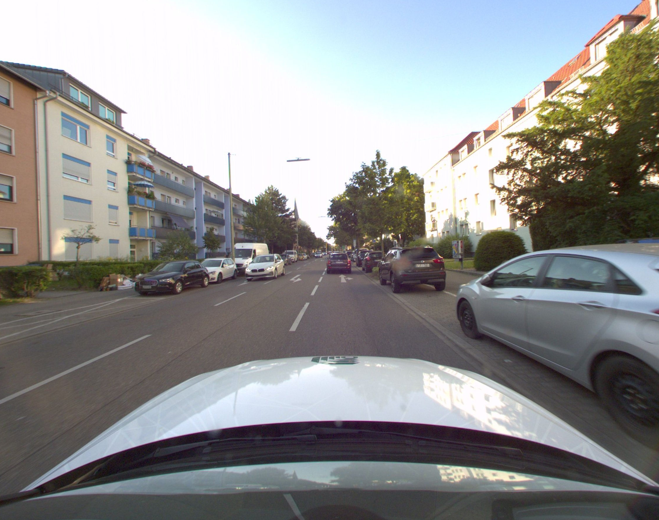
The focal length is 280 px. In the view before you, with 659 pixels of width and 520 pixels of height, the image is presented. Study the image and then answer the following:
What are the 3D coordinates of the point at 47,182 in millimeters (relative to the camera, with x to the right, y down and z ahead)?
(-18306, -5000, 18408)

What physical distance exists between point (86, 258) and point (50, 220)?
306 centimetres

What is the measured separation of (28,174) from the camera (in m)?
17.3

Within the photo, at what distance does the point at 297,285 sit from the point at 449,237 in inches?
865

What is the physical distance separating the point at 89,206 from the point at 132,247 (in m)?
7.34

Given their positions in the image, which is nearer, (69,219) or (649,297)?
(649,297)

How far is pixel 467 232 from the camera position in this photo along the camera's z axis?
3083cm

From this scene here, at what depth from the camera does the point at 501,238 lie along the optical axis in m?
14.4

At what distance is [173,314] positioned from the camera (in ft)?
25.0

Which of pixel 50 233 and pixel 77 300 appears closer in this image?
pixel 77 300

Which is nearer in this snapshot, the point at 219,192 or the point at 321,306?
the point at 321,306

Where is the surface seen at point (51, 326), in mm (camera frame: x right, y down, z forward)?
(-6623, 1565, 6886)

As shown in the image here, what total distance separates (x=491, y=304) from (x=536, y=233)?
1374 cm

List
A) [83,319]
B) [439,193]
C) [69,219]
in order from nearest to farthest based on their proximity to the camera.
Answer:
[83,319]
[69,219]
[439,193]

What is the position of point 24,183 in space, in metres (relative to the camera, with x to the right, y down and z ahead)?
(-18.38, -4.58, 17.06)

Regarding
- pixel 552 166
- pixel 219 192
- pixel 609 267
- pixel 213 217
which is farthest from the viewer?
pixel 219 192

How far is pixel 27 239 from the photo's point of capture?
17.2 meters

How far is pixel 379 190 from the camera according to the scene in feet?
54.7

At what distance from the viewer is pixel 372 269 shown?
715 inches

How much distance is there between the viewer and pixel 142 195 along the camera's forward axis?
2645 centimetres

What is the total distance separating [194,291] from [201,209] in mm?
30779

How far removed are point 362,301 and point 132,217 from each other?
92.9 ft

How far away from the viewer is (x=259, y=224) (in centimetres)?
2778
